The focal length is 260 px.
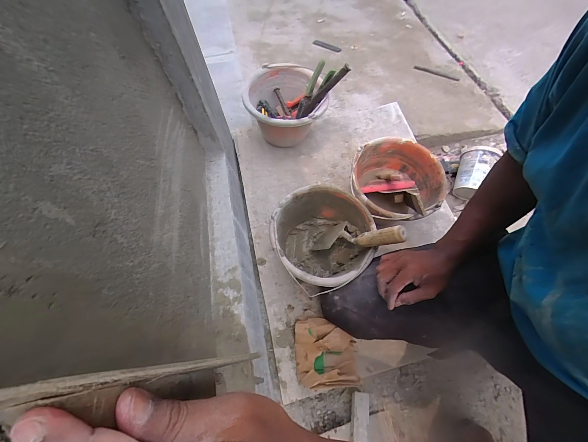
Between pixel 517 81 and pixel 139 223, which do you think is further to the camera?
pixel 517 81

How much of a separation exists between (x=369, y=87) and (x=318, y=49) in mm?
346

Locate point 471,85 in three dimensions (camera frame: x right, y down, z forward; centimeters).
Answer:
(77.0, -58.9, 111.0)

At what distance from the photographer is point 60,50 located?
0.224 metres

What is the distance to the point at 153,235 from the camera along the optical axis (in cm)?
31.4

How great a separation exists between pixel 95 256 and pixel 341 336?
1.750ft

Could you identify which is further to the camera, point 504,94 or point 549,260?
point 504,94

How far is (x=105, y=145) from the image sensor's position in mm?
256

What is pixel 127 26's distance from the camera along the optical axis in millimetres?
368

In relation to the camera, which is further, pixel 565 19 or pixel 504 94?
pixel 565 19

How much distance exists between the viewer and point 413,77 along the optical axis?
1.129m

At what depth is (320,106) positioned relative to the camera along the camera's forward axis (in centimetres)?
72.9

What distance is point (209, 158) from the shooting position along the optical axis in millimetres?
630

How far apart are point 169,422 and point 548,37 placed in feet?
6.170

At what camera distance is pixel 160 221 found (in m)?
0.339

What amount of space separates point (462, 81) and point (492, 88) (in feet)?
0.394

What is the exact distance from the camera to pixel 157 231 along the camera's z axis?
0.324 metres

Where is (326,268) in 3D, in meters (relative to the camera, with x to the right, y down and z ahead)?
(0.086, 0.125, 0.673)

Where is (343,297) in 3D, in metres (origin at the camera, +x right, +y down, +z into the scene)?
(0.107, 0.165, 0.551)

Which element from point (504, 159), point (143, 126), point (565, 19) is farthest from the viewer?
point (565, 19)

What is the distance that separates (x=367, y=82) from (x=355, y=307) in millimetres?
958

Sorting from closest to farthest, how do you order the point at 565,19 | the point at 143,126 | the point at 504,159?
the point at 143,126 < the point at 504,159 < the point at 565,19

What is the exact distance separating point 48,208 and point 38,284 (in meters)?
0.054
